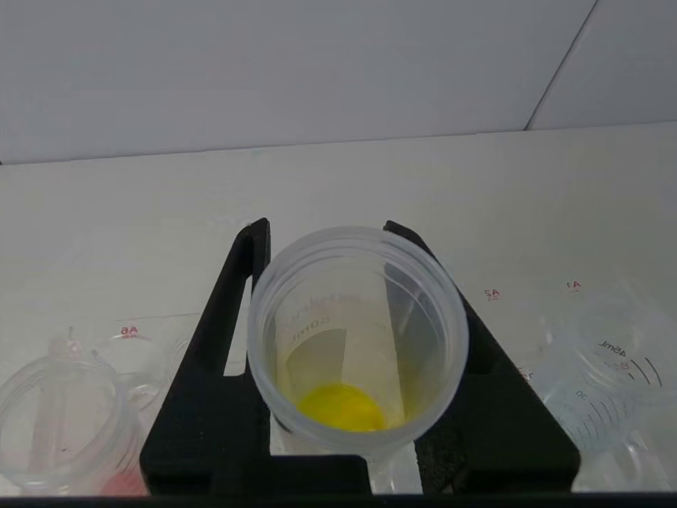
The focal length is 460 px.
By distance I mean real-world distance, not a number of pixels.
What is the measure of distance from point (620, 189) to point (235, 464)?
0.36 metres

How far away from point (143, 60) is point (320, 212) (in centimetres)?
14.2

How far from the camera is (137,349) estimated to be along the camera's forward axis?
0.769 feet

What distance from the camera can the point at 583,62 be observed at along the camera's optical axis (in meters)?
0.32

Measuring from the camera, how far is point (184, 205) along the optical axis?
11.56 inches

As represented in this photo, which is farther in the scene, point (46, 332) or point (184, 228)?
point (184, 228)

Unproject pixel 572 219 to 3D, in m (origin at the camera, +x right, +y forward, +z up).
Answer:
(0.158, 0.324, 0.024)

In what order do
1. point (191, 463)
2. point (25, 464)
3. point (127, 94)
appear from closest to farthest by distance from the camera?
point (191, 463) → point (25, 464) → point (127, 94)

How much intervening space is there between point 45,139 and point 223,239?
14.1 cm

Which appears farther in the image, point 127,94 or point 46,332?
point 127,94

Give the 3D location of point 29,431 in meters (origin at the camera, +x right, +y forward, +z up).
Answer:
(-0.149, 0.204, -0.086)

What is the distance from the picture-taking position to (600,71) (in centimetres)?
33.2

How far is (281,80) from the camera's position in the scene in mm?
286

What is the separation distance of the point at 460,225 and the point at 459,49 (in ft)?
0.36

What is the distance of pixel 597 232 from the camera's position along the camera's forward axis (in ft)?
1.05

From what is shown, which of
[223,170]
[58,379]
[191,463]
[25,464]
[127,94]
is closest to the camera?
[191,463]

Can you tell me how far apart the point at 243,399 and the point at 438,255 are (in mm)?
236

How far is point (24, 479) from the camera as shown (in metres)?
0.19

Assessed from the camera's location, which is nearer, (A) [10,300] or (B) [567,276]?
(A) [10,300]

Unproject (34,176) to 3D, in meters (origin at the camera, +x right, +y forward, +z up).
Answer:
(-0.210, 0.292, 0.054)

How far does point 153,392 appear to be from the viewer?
0.731 ft

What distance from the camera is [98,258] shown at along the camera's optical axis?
0.26 m

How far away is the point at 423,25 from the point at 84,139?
0.754 feet
